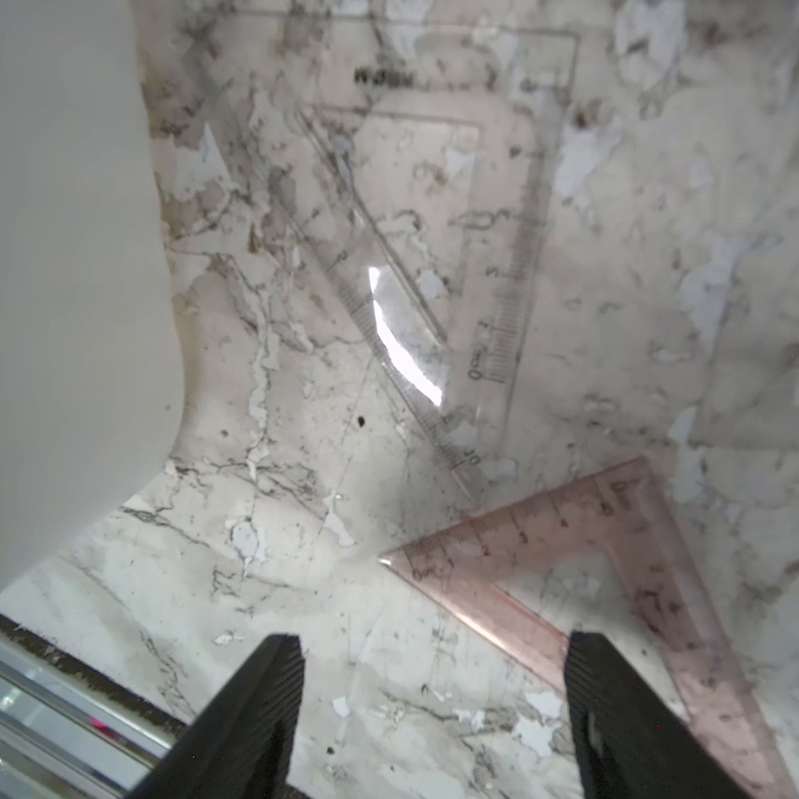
right shift needed to reach the loose pink set square seen at (600, 538)?

Yes.

How should the TCP move vertically in its camera image, up or down, to point straight at the loose pink set square seen at (600, 538)? Tell me briefly.

Up, in the image.

In gripper-forward terms, how far away is the loose pink set square seen at (600, 538) from the tips? Tell me briefly.

Looks like 1.7 cm.

